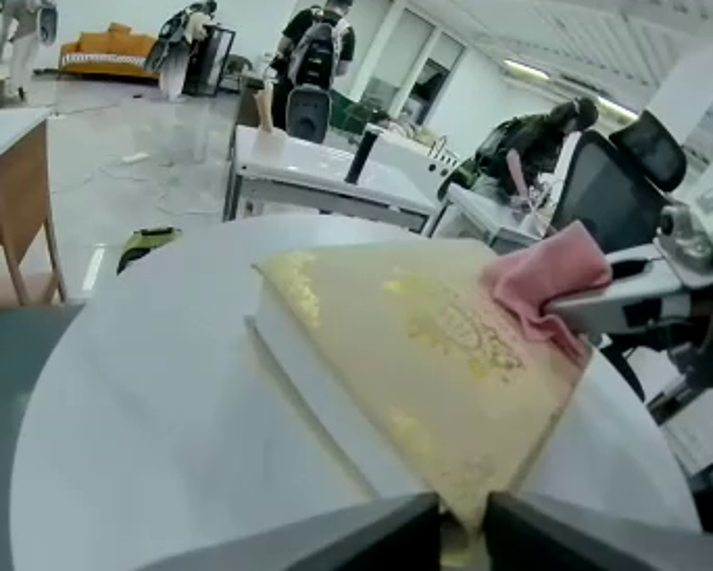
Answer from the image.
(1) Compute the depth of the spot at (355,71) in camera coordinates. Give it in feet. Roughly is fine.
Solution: 18
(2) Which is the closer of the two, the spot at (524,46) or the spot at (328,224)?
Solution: spot at (328,224)
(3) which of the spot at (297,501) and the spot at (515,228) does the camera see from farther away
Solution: spot at (515,228)
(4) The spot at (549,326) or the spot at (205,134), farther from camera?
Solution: spot at (205,134)
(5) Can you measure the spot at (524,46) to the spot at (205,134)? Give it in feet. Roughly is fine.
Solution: 16
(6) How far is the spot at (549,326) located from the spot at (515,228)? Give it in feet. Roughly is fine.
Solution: 5
